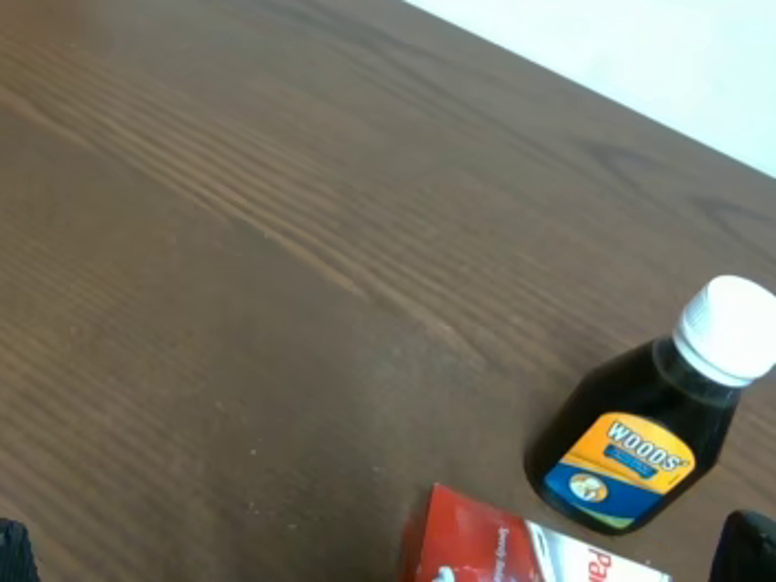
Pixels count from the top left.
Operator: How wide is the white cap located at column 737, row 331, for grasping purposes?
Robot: 0.034m wide.
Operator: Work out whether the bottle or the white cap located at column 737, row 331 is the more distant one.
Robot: I'd go with the bottle.
